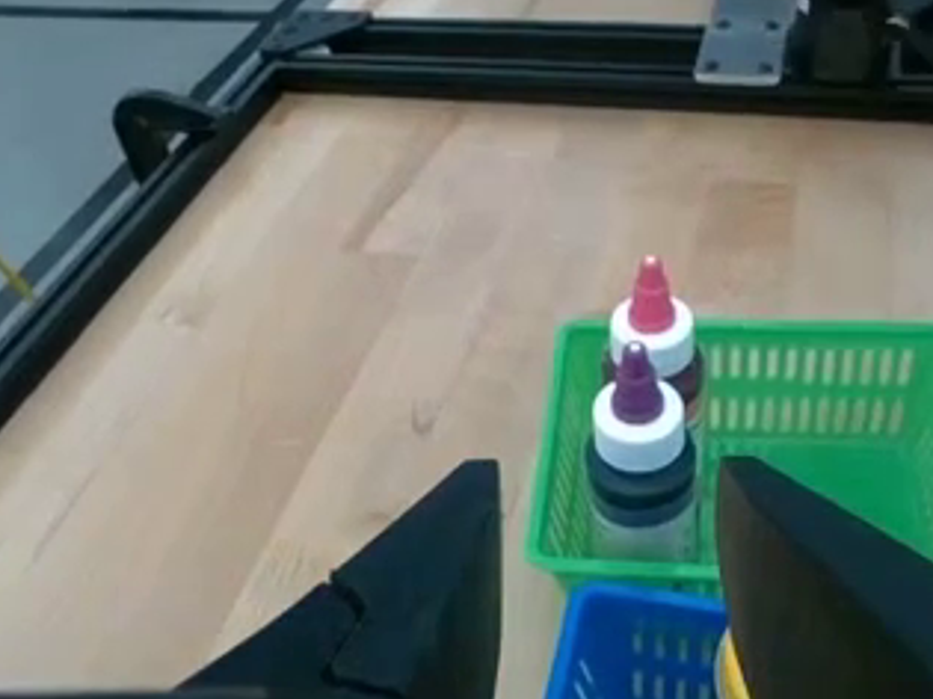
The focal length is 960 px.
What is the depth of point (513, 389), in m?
0.43
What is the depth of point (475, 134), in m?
0.58
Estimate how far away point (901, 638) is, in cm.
6.5
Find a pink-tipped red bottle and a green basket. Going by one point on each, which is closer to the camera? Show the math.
Pink-tipped red bottle: pixel (656, 324), depth ≈ 29.6 cm
Green basket: pixel (845, 401), depth ≈ 37.0 cm
Compare the depths: 29.6 < 37.0
Closer: pink-tipped red bottle
